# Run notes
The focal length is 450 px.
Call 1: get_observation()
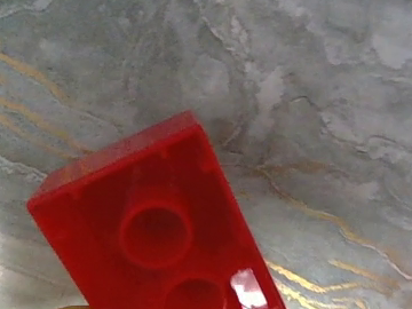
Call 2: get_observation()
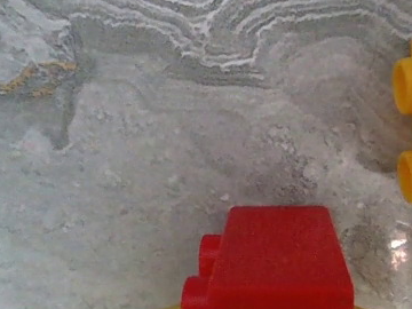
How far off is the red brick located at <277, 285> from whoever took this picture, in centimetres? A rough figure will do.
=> 6
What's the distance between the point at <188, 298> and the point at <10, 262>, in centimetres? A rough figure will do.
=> 5
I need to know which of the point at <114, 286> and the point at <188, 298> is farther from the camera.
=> point at <114, 286>
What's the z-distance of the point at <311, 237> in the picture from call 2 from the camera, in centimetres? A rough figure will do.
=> 7
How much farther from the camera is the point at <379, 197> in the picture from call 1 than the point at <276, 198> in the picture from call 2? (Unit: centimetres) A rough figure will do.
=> 2
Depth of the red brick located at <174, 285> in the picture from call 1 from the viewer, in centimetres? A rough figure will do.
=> 9
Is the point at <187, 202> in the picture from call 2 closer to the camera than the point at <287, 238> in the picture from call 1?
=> Yes
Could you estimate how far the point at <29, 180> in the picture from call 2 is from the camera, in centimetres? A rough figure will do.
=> 9
